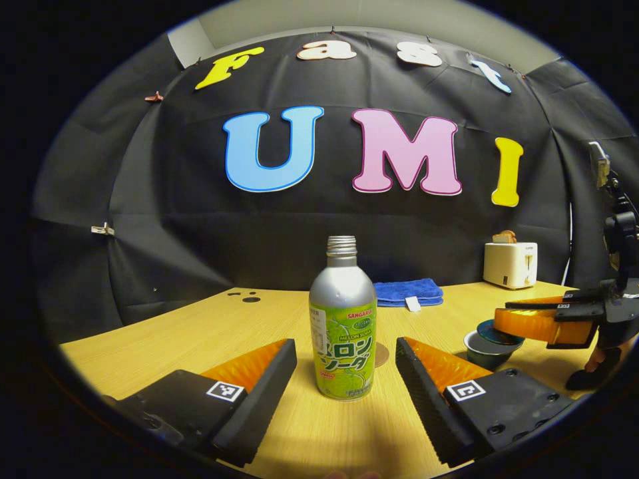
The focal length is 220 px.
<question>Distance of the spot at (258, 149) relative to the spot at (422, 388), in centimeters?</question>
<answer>69.2 centimeters or so.</answer>
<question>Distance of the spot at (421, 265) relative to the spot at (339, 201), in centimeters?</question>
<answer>35.3 centimeters or so.</answer>
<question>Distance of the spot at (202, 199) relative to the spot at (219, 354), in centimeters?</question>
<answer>53.4 centimeters or so.</answer>
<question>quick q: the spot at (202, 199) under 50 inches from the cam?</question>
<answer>Yes.</answer>
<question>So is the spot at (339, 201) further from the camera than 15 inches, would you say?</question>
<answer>Yes.</answer>
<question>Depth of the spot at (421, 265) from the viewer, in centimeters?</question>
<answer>About 63.2 centimeters.</answer>
